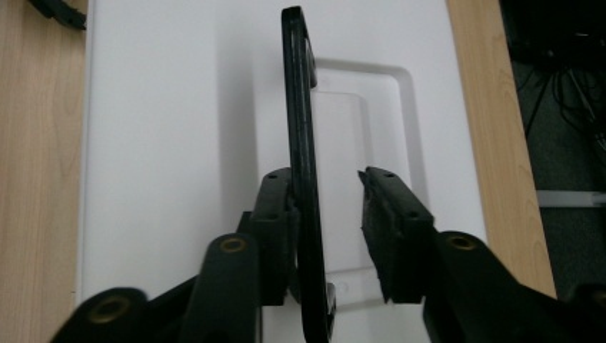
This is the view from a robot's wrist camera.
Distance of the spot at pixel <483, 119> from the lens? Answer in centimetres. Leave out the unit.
36.1
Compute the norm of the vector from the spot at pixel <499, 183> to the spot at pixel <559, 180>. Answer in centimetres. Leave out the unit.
118.7
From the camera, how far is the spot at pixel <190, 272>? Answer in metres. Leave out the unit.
0.167
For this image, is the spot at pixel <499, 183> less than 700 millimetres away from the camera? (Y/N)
Y
